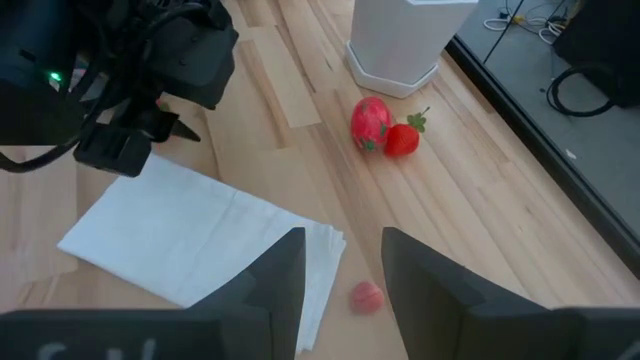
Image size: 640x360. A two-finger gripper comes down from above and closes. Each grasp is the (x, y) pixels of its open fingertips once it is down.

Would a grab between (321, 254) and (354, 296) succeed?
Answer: No

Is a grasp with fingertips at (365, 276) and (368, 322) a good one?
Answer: Yes

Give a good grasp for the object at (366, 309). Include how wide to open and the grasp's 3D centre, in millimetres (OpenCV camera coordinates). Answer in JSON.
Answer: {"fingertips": [[348, 276], [383, 321]], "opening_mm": 49, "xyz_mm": [43, 106, 294]}

